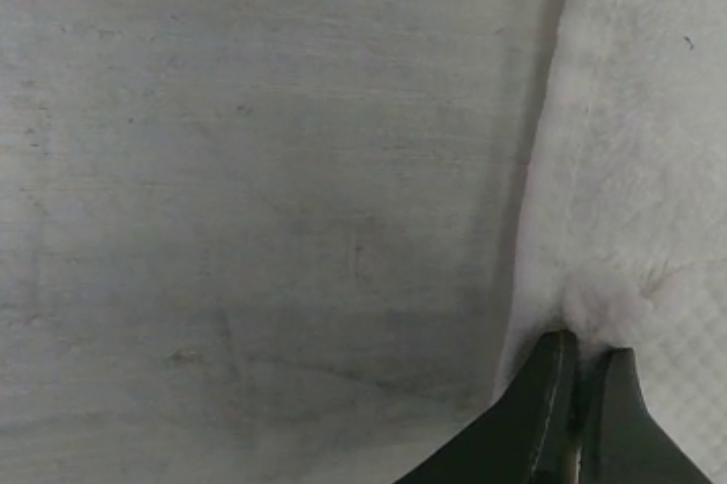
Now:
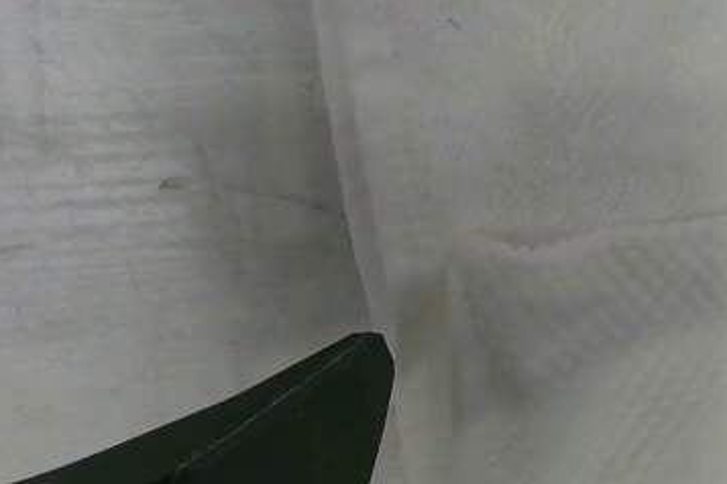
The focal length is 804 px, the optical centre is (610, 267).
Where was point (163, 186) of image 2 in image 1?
[173, 358]
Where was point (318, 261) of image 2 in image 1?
[342, 430]
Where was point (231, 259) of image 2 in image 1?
[242, 433]
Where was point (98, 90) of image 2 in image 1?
[108, 254]
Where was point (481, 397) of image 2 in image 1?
out of view
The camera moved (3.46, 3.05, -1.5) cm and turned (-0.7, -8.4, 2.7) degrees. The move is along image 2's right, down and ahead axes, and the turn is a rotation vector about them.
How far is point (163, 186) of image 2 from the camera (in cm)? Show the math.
In image 1: (173, 358)
Lens distortion: small
With the camera's turn undone = (173, 358) rotated by (0.7, 8.4, -2.7) degrees = (320, 359)
Disparity in y = 359 - 186 = 173 px
Pixels from centre = 359 - 267 = 92 px
Depth = (focal length * move down - pixels from centre * move ahead) / disparity = (804 * 3.05 - 92 * (-1.5)) / 173 = (2452.2 - (-138)) / 173 = 2590.2 / 173 = 15.0 cm
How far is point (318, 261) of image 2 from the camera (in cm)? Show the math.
In image 1: (342, 430)
Lens distortion: small
With the camera's turn undone = (342, 430) rotated by (0.7, 8.4, -2.7) degrees = (475, 423)
Disparity in y = 423 - 261 = 162 px
Pixels from centre = 423 - 267 = 156 px
Depth = (focal length * move down - pixels from centre * move ahead) / disparity = (804 * 3.05 - 156 * (-1.5)) / 162 = (2452.2 - (-234)) / 162 = 2686.2 / 162 = 16.6 cm
